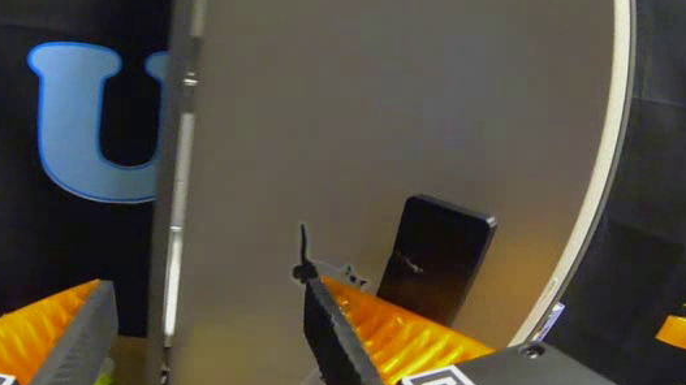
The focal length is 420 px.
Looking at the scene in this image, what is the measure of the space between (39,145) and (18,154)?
0.04 m

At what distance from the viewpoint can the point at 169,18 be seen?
0.58 metres

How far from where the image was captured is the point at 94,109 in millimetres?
583

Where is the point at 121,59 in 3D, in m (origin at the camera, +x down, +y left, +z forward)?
(-0.240, 0.357, 0.573)

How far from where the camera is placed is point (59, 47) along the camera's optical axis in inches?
20.27

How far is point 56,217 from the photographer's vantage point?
24.22 inches

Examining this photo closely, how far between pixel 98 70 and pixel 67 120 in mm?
112

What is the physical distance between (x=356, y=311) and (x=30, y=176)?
0.68 m

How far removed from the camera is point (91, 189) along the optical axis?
62.8cm

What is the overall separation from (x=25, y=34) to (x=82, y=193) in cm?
33.3

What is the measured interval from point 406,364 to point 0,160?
2.392 ft

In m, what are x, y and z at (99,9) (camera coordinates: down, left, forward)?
(-0.328, 0.385, 0.523)

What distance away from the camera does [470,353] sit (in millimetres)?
115

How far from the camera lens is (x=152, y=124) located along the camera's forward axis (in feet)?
2.09

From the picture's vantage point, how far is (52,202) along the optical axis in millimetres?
603

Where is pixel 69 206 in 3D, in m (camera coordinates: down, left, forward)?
(0.051, 0.466, 0.620)

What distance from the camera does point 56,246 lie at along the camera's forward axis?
2.078 feet
